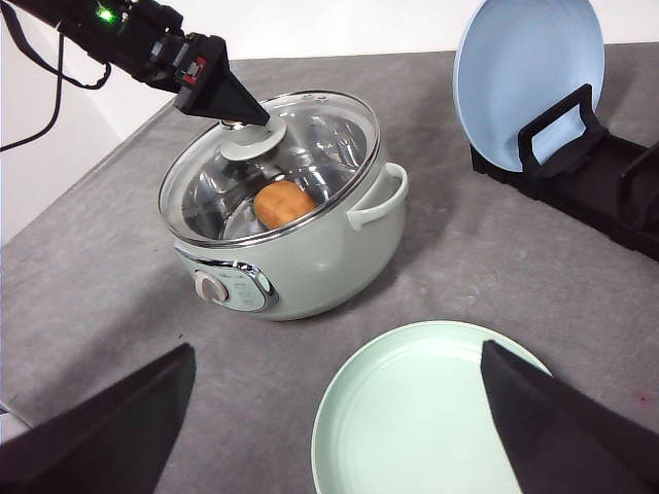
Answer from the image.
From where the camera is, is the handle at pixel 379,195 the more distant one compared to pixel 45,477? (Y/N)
Y
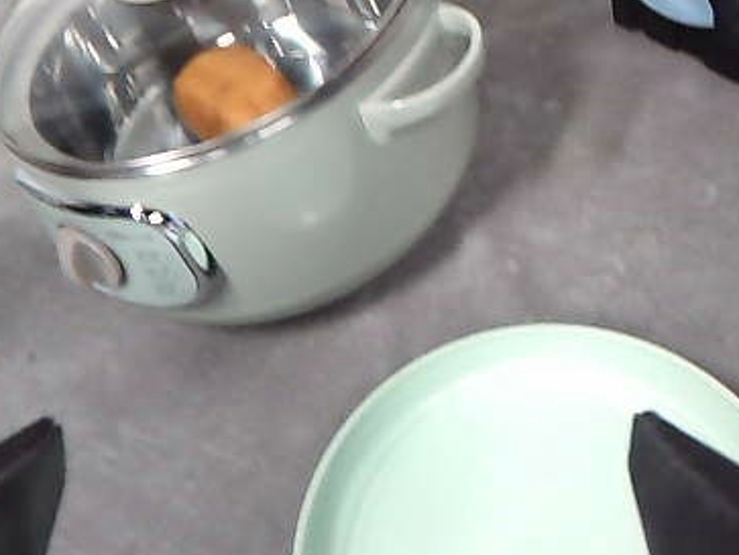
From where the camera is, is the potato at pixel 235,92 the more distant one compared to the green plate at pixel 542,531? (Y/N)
Y
